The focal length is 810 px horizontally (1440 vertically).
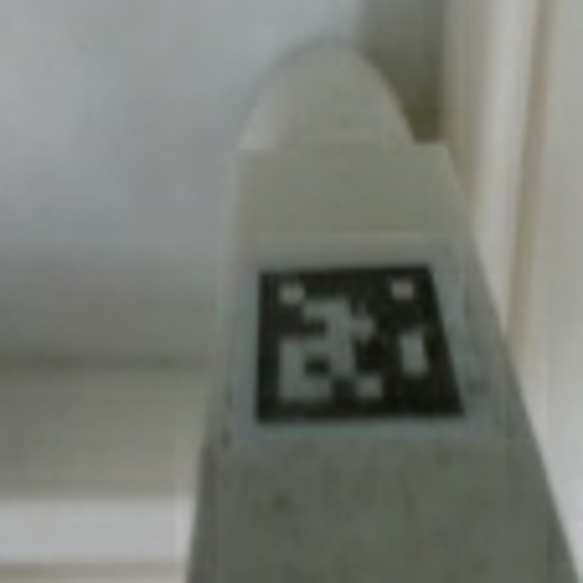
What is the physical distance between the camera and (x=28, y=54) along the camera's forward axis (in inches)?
5.29

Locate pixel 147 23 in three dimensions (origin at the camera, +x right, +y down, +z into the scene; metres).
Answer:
(-0.024, -0.025, 0.134)

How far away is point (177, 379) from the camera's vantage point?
0.473 feet

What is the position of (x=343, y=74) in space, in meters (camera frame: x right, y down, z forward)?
(0.008, -0.019, 0.128)

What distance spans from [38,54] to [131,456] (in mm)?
40

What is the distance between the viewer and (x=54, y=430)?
0.134 m

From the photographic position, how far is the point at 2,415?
0.447ft

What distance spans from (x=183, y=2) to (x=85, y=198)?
1.02 inches

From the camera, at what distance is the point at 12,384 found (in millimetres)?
142

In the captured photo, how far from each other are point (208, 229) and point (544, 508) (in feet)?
0.276

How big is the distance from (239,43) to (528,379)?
0.182ft

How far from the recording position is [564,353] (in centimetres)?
12.3

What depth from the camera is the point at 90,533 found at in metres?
0.126

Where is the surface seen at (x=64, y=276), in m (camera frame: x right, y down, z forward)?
(-0.040, -0.002, 0.144)

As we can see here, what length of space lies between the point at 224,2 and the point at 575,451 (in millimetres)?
69

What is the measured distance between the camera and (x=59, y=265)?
0.143 meters

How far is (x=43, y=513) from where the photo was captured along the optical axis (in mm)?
125
